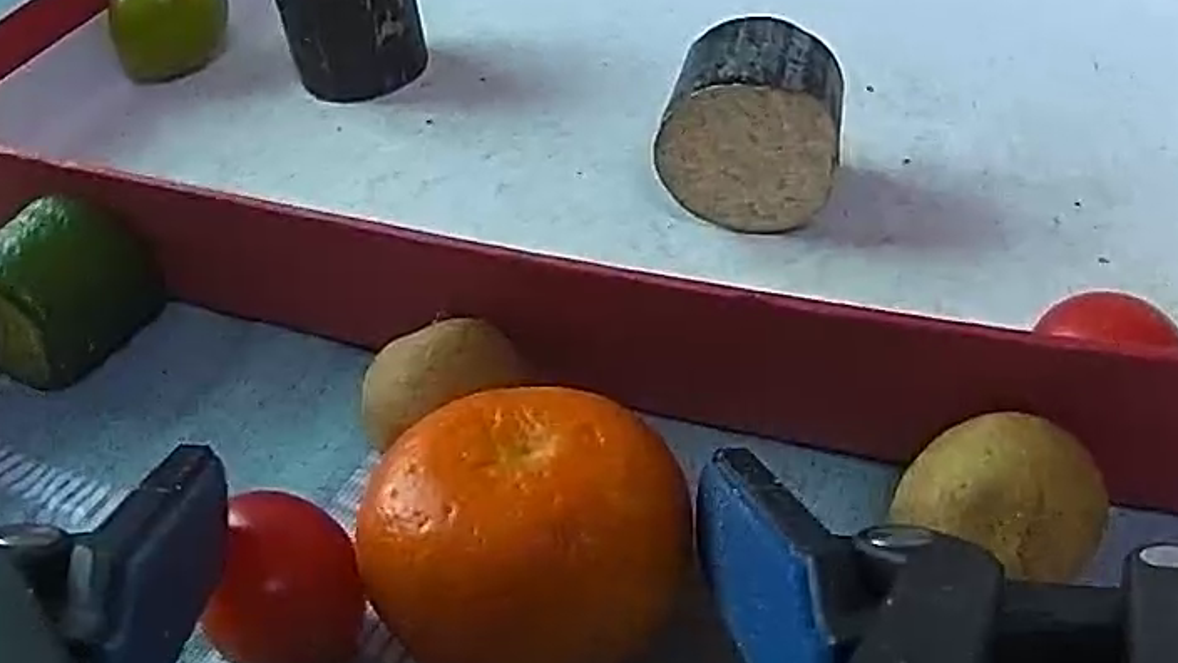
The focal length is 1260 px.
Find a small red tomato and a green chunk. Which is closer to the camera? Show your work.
Small red tomato: pixel (286, 613), depth ~ 15.5 cm
Green chunk: pixel (62, 280), depth ~ 22.5 cm
Depths: 15.5 < 22.5
Answer: small red tomato
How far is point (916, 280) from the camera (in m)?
0.221
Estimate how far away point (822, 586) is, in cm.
9.0
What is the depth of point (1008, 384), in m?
0.163
